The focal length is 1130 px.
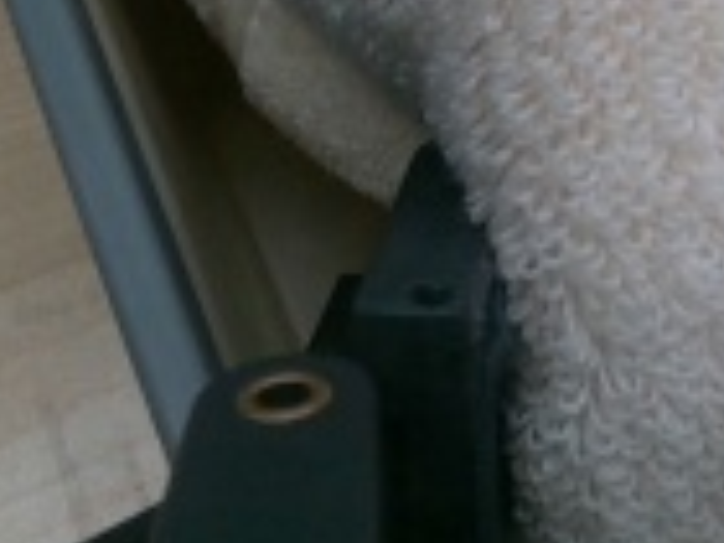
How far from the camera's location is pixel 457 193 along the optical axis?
89mm

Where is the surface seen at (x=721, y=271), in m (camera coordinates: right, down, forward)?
(0.025, 0.000, 0.077)

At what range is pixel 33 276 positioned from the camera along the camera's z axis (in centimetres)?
18.5

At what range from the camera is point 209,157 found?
180 mm

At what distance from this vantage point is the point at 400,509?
80 mm

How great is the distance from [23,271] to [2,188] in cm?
1.4

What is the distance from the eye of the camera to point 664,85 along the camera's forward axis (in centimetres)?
7.8

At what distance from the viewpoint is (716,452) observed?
0.254 ft

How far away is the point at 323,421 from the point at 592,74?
3.1 cm

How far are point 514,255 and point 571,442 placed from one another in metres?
0.01

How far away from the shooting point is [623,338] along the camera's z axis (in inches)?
3.09

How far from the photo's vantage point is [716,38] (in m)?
0.08

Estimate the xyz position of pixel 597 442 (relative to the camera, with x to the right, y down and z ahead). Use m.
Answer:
(0.017, 0.012, 0.080)

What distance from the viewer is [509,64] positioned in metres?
0.08

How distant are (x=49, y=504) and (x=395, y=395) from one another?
0.361 ft

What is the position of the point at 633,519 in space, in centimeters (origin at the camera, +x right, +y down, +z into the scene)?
(1.9, 1.8, 7.9)
